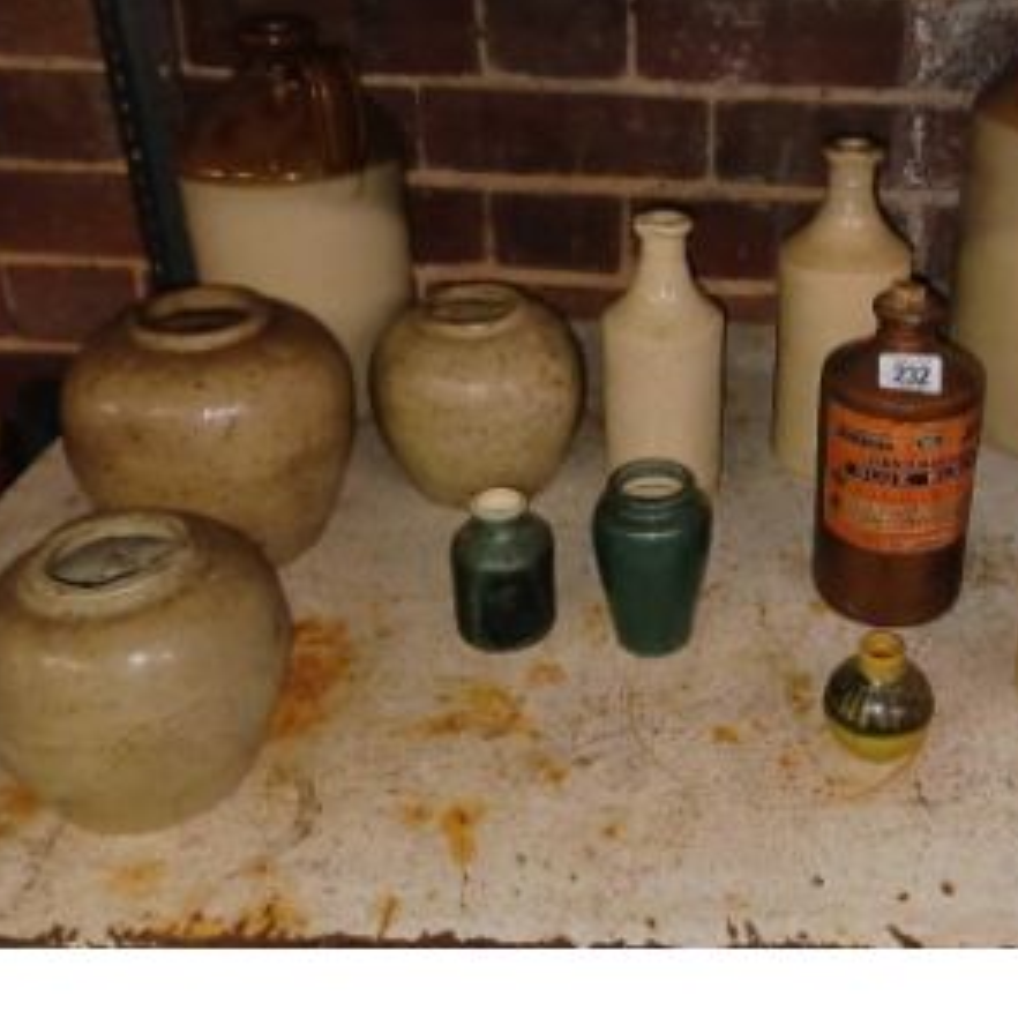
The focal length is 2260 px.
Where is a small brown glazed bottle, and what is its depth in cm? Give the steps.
Location: (895, 465)
Opposite edges: (881, 624), (912, 282)
Apparent span = √((912 - 881)² + (624 - 282)²) = 343 px
True span ≈ 20.6 cm
Depth = focal length · true span / apparent span = 2260 · 20.6 / 343 = 135.7 cm
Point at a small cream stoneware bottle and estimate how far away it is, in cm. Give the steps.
Location: (829, 292)
Opposite edges: (784, 465), (867, 140)
Apparent span = √((867 - 784)² + (465 - 140)²) = 335 px
True span ≈ 22.2 cm
Depth = focal length · true span / apparent span = 2260 · 22.2 / 335 = 149.8 cm
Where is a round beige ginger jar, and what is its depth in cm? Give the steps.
Location: (216, 413)
Opposite edges: (67, 379), (347, 451)
Apparent span = √((347 - 67)² + (451 - 379)²) = 289 px
True span ≈ 17.6 cm
Depth = focal length · true span / apparent span = 2260 · 17.6 / 289 = 137.6 cm
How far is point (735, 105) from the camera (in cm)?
170.6
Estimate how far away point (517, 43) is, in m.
1.687
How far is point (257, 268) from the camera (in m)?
1.526
